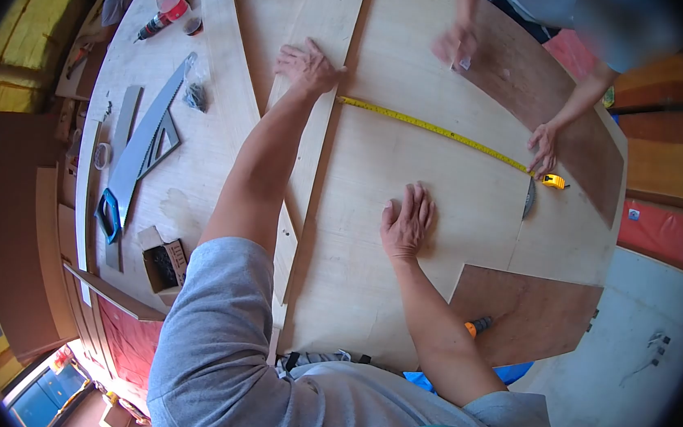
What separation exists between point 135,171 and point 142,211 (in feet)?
0.392

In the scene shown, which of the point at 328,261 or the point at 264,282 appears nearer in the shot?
the point at 264,282

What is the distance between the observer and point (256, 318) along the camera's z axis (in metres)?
0.205

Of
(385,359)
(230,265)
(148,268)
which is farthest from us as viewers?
(385,359)

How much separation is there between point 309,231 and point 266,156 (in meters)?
0.295

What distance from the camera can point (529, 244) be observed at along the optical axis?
635 mm

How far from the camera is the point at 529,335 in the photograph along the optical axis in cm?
69.2

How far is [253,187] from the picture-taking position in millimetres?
299

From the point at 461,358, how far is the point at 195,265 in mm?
363

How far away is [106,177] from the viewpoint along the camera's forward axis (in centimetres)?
52.5

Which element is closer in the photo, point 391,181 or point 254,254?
point 254,254

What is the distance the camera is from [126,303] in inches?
25.99

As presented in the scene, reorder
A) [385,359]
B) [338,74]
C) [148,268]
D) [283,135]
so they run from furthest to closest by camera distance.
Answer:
[385,359]
[148,268]
[338,74]
[283,135]

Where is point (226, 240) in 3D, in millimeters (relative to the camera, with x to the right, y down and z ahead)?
(-115, 27, 231)

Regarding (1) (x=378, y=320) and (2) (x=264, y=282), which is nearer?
(2) (x=264, y=282)

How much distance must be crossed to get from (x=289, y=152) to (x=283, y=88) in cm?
25.5

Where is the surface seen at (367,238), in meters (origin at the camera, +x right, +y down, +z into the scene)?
(0.063, 0.059, 0.606)

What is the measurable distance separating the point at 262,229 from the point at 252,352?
5.15 inches

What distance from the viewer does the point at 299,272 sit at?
60.9 cm

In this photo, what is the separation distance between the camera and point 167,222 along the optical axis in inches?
22.54

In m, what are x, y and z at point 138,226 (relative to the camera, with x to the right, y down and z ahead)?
(-0.600, 0.040, 0.564)

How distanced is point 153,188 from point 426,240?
0.757 metres

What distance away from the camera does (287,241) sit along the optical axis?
1.820ft
